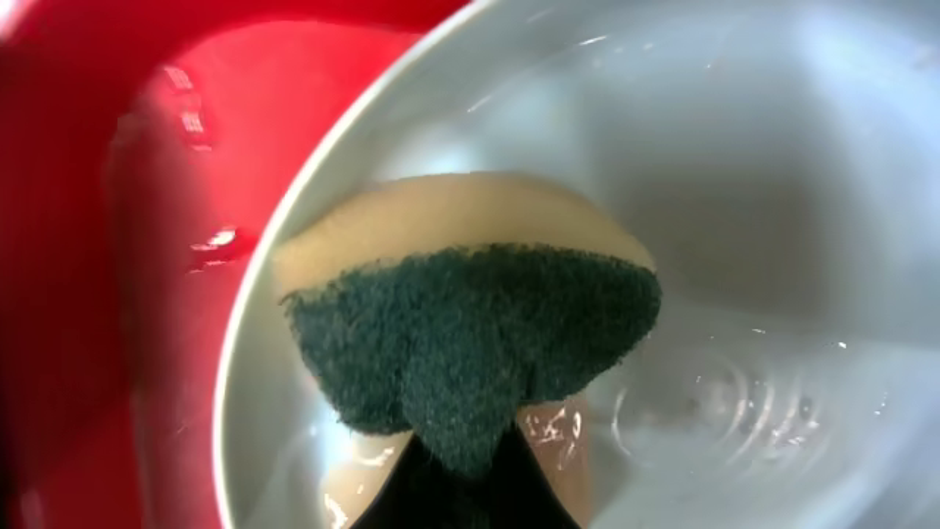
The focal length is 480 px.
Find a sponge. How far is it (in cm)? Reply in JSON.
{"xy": [472, 293], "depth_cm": 7.1}
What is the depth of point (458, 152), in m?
0.081
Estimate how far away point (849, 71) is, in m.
0.083
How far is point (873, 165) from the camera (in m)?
0.092
